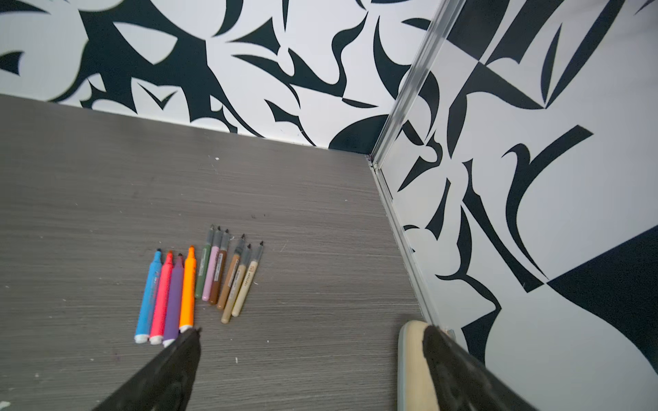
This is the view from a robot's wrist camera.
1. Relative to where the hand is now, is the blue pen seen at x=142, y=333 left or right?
Left.
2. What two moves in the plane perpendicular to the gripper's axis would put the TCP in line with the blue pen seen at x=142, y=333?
Left: 20.5 cm, down: 16.4 cm.
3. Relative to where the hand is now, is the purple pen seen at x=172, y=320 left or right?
Left.
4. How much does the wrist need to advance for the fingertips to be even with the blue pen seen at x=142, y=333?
Approximately 12.5 cm.
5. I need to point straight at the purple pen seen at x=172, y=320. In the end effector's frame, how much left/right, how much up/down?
Left: 17.7 cm, down: 16.3 cm.
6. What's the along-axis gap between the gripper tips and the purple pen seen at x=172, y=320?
Approximately 14.1 cm.
